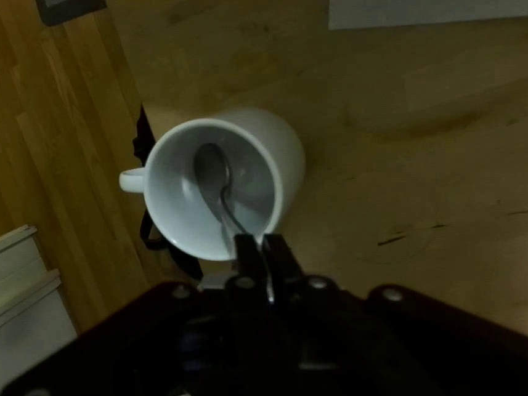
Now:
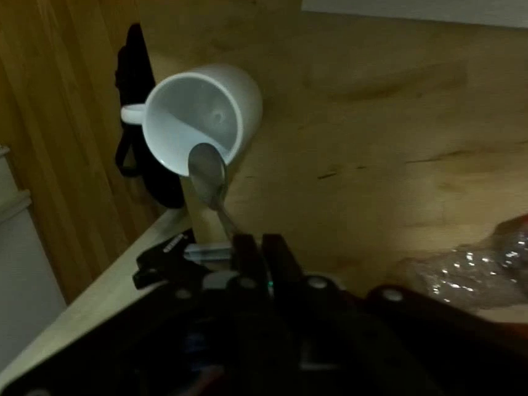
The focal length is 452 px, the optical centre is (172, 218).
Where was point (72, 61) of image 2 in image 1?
[93, 136]
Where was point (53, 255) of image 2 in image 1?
hidden
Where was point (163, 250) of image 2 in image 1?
hidden
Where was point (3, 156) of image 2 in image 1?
[30, 236]
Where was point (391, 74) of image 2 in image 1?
[467, 97]
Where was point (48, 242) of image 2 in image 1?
[80, 322]
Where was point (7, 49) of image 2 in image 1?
[30, 131]
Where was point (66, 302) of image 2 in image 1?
hidden
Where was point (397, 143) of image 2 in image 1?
[489, 188]
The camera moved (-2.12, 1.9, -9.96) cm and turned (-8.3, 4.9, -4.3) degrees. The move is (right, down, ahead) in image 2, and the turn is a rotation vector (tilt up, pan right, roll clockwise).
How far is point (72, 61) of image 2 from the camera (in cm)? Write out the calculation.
In image 1: (93, 136)
Lens distortion: small
Corrected for the turn = (93, 136) rotated by (8.3, -4.9, 4.3) degrees = (58, 56)
Disparity in x = 58 - 72 = -14 px
Pixels from centre = 58 - 172 = -114 px
Depth = (focal length * move right - pixels from centre * move ahead) / disparity = (452 * (-2.12) - (-114) * (-9.96)) / (-14) = (-958.24 - 1135.44) / (-14) = -2093.68 / (-14) = 149.5 cm
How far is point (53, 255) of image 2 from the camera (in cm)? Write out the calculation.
In image 1: hidden, so can't triangulate
Depth by eye ≈ 190.3 cm
